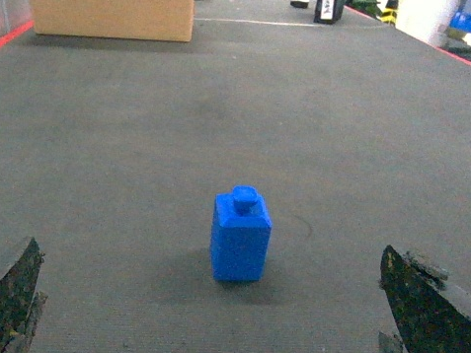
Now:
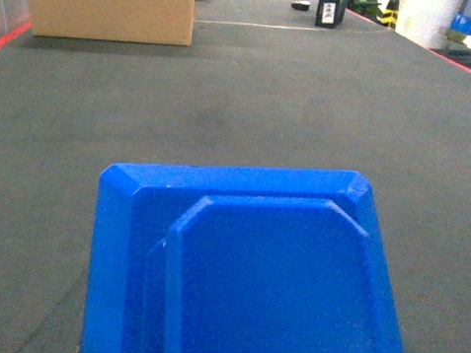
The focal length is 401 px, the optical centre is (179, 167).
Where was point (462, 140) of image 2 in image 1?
[461, 127]
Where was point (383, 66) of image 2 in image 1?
[382, 59]
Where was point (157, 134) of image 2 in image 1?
[158, 124]
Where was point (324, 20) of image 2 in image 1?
[323, 16]
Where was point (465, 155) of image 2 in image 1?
[464, 140]
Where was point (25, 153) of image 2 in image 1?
[28, 142]
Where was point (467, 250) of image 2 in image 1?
[465, 228]
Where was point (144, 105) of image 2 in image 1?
[145, 97]
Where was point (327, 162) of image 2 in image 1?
[326, 148]
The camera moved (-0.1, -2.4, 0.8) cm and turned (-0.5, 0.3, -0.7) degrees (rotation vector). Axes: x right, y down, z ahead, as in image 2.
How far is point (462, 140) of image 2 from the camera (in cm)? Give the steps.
Match in image 1: (461, 127)
Lens distortion: small
Corrected for the turn = (461, 127) rotated by (0.5, -0.3, 0.7) degrees = (459, 127)
Disparity in y = 127 - 140 = -13 px
Pixels from centre = 127 - 167 = -40 px
Depth = (focal length × move down - pixels from centre × move ahead) / disparity = (401 × (-2.4) - (-40) × 0.8) / (-13) = (-962.4 - (-32)) / (-13) = -930.4 / (-13) = 71.6 cm
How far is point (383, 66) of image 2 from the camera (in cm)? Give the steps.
Match in image 1: (382, 59)
Lens distortion: small
Corrected for the turn = (382, 59) rotated by (0.5, -0.3, 0.7) degrees = (381, 58)
Disparity in y = 58 - 66 = -8 px, too small to triangulate
Depth ≈ 108.3 cm
